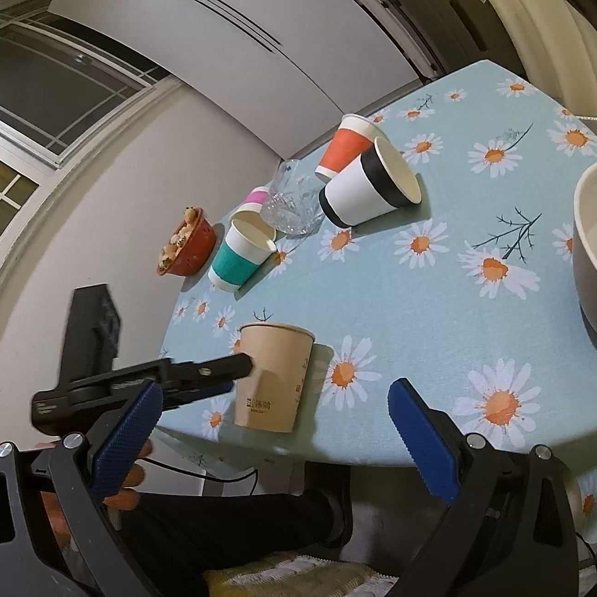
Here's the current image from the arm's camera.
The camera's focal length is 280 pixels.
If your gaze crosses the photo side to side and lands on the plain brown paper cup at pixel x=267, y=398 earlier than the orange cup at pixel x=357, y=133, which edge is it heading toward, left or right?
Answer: Right
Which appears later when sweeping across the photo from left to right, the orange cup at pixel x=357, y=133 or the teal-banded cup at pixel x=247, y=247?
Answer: The orange cup
